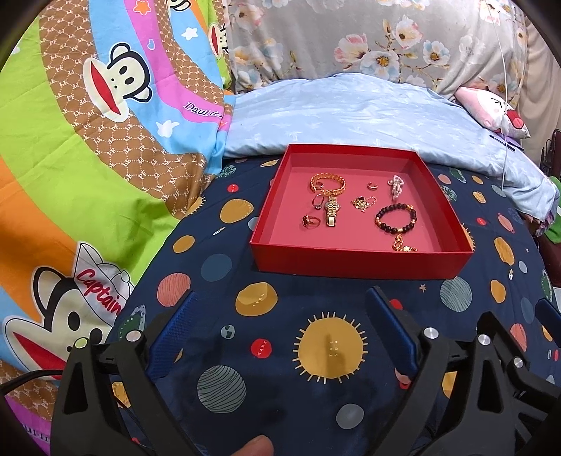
Can you tell how far the surface at (245, 364) is from the camera, in centimetres? Leave out the unit. -> 16.6
Which is nearer to the camera, would you say: the surface at (343, 134) or the surface at (110, 302)? -> surface at (110, 302)
distance the surface at (173, 317) and the surface at (357, 341)
(Unit: centimetres) Leave out the unit. -> 16.4
Given the surface at (336, 201) and the surface at (357, 341), return the one farther from the camera. -> surface at (336, 201)
depth of the surface at (173, 317)
(Unit: centimetres) Leave out the unit. -> 8.0
Compute the depth of the surface at (413, 190) in camera coordinates. (Unit: centimetres) Leave out the unit. -> 31.2
In three-dimensional space, how far apart are the surface at (245, 364) and the surface at (110, 302), in centimetres? Leave out the unit. -> 20.1
